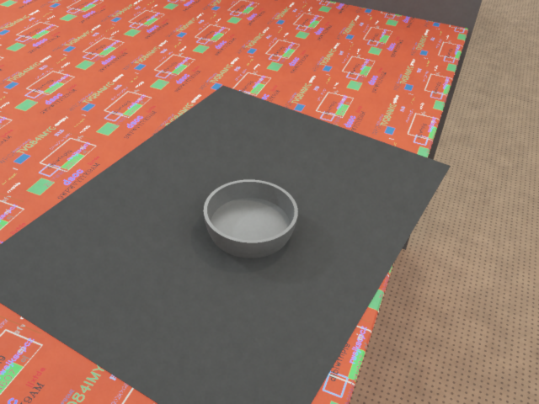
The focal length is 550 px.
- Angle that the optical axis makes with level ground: 41 deg
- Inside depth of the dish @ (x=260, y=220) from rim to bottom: 2.5 cm
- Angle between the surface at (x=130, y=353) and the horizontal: 0 deg
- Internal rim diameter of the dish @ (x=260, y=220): 11.0 cm
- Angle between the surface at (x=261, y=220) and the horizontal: 0 deg
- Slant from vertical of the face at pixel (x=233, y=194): 11 deg
